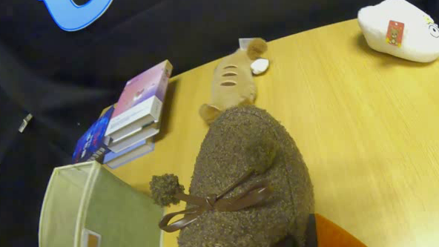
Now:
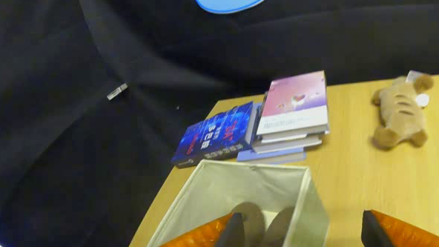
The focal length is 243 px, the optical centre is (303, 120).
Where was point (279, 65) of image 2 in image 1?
[139, 63]
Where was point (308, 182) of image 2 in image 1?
[95, 174]
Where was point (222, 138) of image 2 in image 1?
[92, 145]
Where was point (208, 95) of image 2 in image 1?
[96, 105]
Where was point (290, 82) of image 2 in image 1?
[138, 79]
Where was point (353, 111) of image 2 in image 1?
[199, 92]
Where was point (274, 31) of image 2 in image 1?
[124, 32]
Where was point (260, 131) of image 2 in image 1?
[108, 132]
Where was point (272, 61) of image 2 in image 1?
[132, 61]
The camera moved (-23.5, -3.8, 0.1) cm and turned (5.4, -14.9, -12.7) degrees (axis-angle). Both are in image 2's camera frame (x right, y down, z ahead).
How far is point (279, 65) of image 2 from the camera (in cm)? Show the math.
Match in image 1: (139, 63)
Lens distortion: too large to triangulate
Depth by eye ~ 81.3 cm
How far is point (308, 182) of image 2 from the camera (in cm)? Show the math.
Match in image 1: (95, 174)
Lens distortion: too large to triangulate
Depth by eye ~ 30.0 cm
